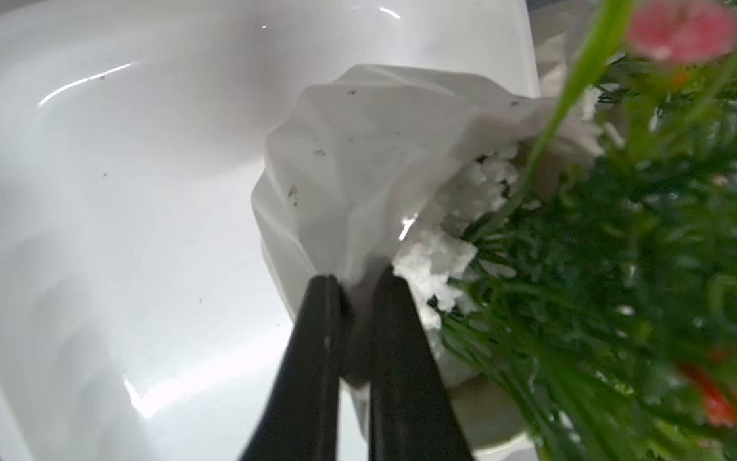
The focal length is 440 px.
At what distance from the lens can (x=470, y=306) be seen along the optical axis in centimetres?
11.9

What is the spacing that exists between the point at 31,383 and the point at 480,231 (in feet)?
0.52

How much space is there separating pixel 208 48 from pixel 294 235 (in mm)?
128

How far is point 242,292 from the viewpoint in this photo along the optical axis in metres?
0.23

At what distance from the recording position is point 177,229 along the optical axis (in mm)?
212

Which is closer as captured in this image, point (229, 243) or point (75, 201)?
point (75, 201)

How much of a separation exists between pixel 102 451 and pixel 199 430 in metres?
0.04

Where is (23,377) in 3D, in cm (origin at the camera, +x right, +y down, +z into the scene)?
(-11.6, 4.6, 14.3)

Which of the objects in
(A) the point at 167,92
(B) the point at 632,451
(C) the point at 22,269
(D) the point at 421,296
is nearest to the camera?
(B) the point at 632,451

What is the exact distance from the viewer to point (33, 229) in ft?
0.56

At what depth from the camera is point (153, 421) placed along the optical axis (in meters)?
0.21

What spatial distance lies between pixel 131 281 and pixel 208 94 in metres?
0.09

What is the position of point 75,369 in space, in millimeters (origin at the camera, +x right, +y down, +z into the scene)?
(-126, 55, 186)

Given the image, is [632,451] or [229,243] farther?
[229,243]

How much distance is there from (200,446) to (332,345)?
0.18m

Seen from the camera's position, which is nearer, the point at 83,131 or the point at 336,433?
the point at 336,433

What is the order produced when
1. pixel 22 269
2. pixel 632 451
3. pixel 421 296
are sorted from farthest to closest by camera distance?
pixel 22 269 → pixel 421 296 → pixel 632 451

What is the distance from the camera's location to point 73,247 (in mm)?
184

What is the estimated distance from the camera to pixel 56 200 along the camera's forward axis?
0.18 metres

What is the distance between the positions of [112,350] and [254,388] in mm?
74

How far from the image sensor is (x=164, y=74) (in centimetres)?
19.7

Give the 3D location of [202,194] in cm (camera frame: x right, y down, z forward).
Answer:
(-8.5, -1.8, 21.7)

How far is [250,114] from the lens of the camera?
0.735ft
